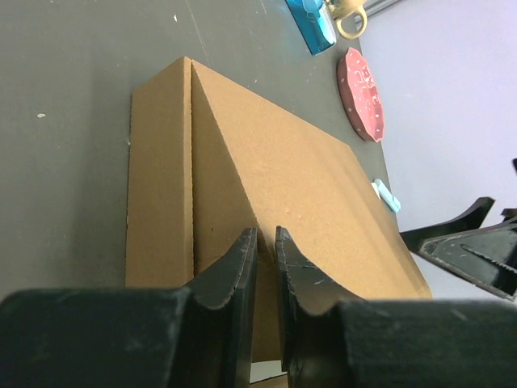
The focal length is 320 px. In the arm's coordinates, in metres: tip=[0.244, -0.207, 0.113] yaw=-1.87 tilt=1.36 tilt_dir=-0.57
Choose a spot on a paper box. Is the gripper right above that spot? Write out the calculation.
Paper box: pixel (223, 162)
Going straight down, the gripper lands at: (264, 235)
Offset right in the image ≈ -0.011 m
Offset up in the image ≈ 0.039 m
Image right, in the arm's axes = (cos(yaw), sin(yaw)) = (cos(-1.87), sin(-1.87)) = (-0.295, -0.956)
Image up, in the arm's axes = (-sin(yaw), cos(yaw)) = (0.956, -0.295)
Move = offset right × image right + offset up × image up = -0.011 × (-0.295, -0.956) + 0.039 × (0.956, -0.295) = (0.041, -0.001) m
New position = tip + move = (0.244, -0.207) + (0.041, -0.001) = (0.285, -0.208) m
Distance to move = √(0.041² + (-0.001)²) = 0.041 m
Lined up (within 0.02 m)? 0.041 ≥ 0.02, so no
